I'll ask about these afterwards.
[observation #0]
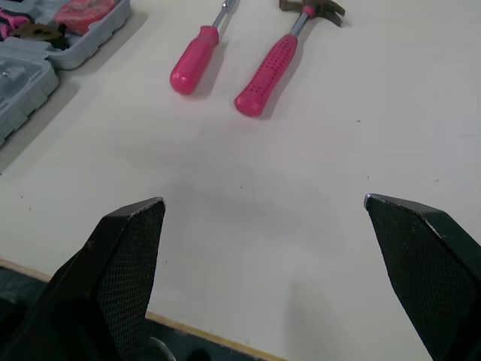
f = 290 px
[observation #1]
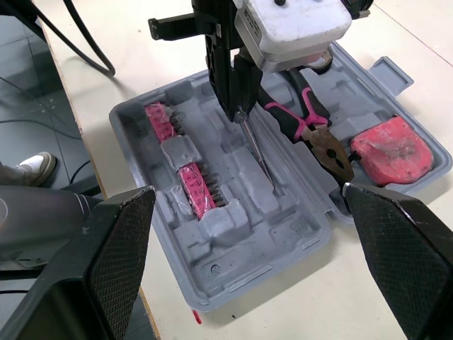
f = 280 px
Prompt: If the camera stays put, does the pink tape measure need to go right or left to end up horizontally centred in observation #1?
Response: left

